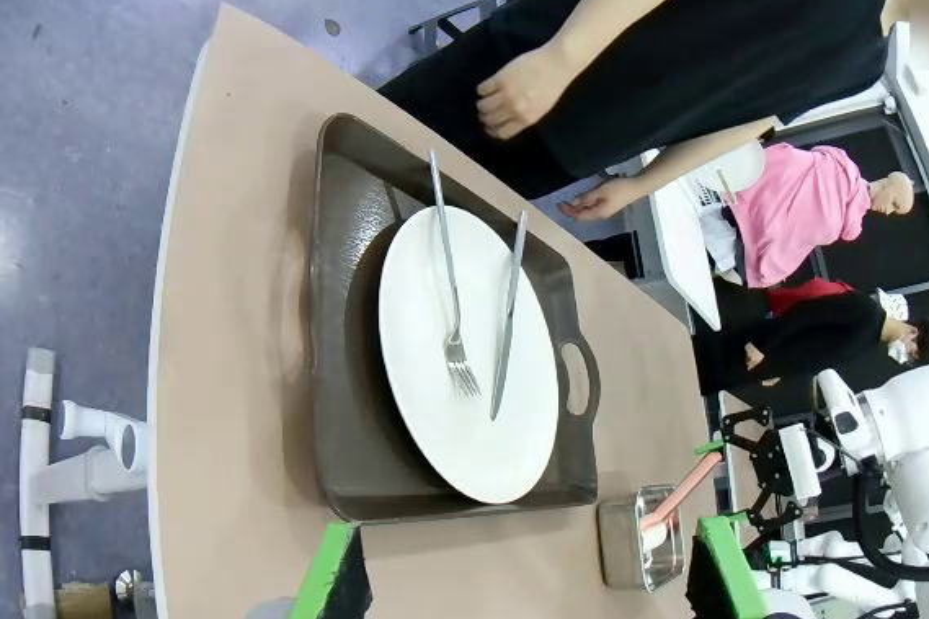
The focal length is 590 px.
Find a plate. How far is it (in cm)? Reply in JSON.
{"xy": [417, 345], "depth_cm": 44.2}
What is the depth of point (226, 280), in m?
0.318
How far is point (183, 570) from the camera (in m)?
0.257
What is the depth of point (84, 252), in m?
0.843
